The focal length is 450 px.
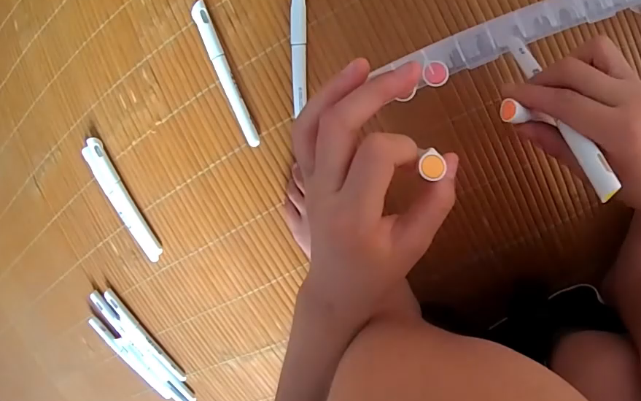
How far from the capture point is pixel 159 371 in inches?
19.21

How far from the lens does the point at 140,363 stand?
0.491 meters

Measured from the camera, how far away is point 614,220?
0.329 metres

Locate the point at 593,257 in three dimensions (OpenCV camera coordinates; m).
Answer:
(0.239, 0.050, 0.337)

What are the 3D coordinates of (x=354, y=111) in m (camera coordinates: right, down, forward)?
(0.013, -0.035, 0.175)

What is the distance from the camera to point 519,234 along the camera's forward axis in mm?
346

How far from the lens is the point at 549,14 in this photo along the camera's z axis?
162mm

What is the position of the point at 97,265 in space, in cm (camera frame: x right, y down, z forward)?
(-26.5, 6.9, 46.8)

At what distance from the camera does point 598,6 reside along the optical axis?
0.155 meters

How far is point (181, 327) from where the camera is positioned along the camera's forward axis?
0.459 metres

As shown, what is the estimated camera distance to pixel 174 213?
41.1 centimetres

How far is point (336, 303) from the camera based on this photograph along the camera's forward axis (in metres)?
0.221
